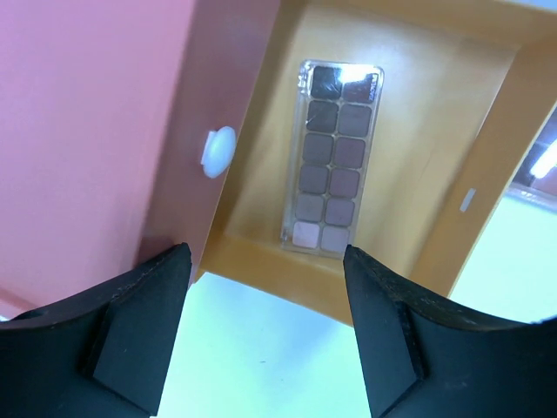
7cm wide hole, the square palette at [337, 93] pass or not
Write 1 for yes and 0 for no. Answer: 1
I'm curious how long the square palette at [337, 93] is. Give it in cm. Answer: 13.5cm
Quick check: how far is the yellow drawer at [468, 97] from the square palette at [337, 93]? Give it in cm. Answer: 8.2cm
